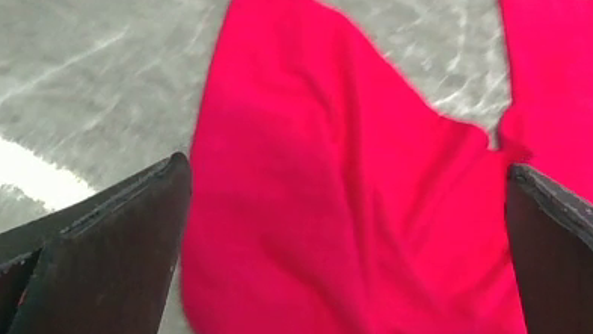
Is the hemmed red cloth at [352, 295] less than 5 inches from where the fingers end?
no

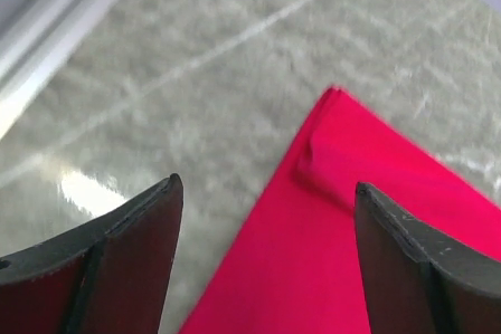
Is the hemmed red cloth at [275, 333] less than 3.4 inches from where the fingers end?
no

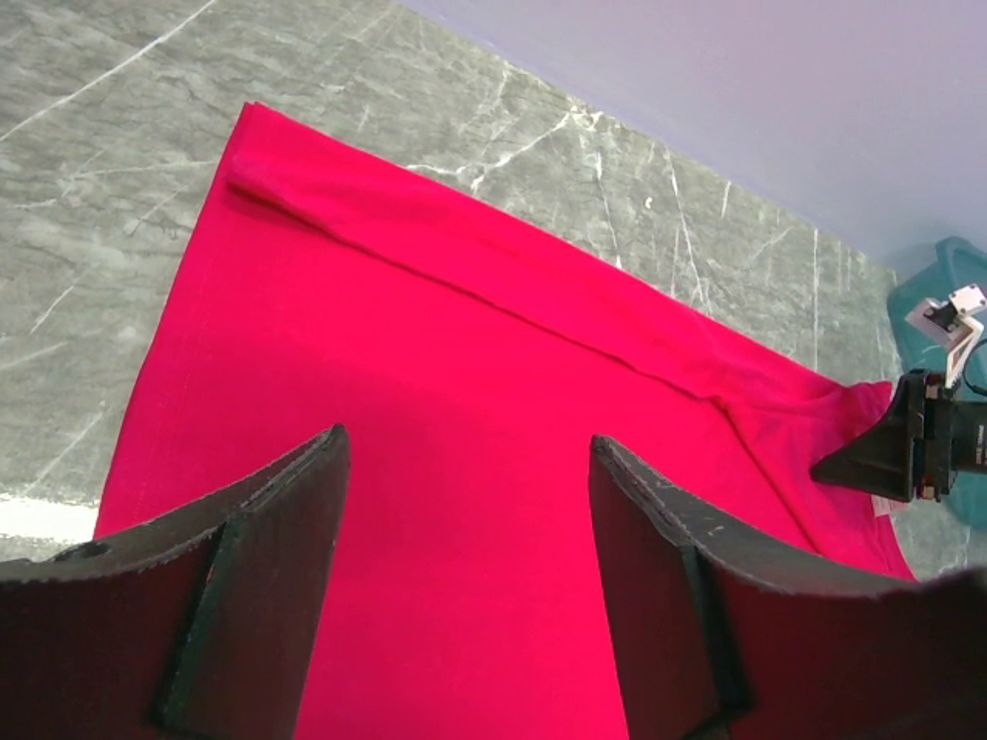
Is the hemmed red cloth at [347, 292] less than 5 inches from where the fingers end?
no

